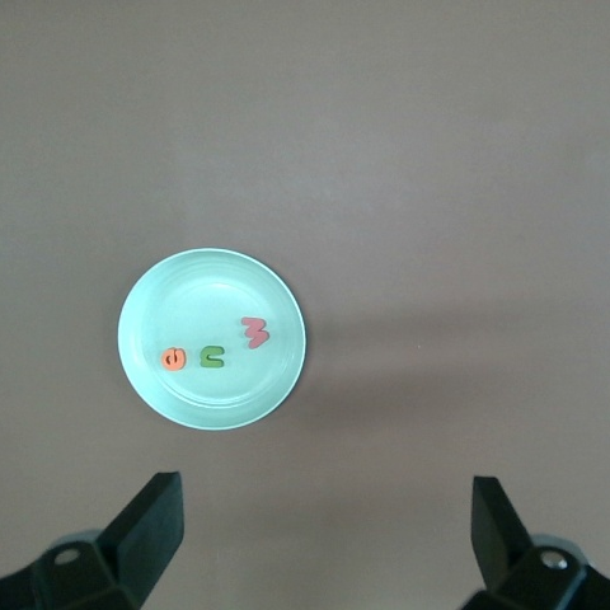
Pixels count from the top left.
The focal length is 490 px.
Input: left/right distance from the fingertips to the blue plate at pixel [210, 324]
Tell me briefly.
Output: Measured left/right from the fingertips, the blue plate at pixel [210, 324] sits 6.1in to the left.
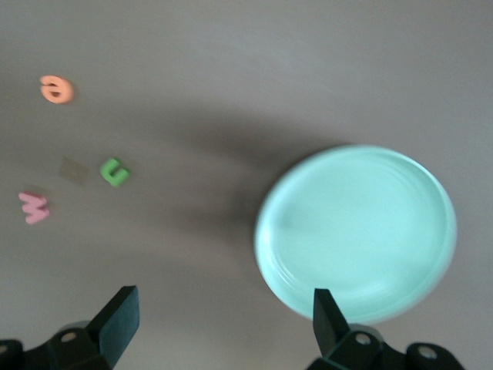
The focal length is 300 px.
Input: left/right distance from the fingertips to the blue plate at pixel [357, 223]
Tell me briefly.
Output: Measured left/right from the fingertips, the blue plate at pixel [357, 223] sits 5.0in to the right.
